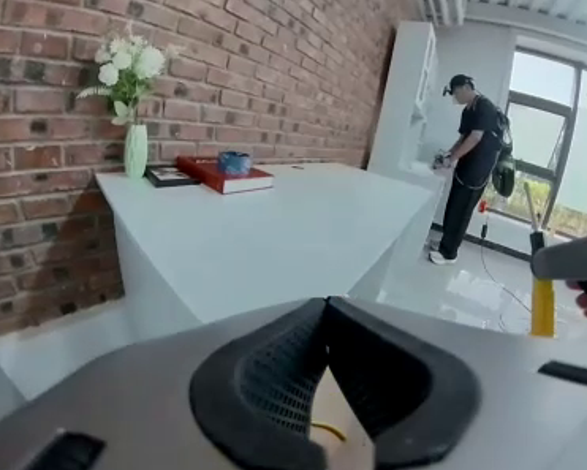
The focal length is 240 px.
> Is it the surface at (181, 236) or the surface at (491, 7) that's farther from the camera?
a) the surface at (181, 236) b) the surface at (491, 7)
b)
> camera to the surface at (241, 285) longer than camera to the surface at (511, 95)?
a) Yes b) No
b)
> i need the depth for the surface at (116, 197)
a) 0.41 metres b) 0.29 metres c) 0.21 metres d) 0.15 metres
a)
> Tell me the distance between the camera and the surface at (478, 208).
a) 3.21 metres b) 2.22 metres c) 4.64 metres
b)
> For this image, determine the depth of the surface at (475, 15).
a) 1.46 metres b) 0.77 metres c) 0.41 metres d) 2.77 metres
a)
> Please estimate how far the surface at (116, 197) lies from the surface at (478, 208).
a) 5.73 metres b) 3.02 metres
b)
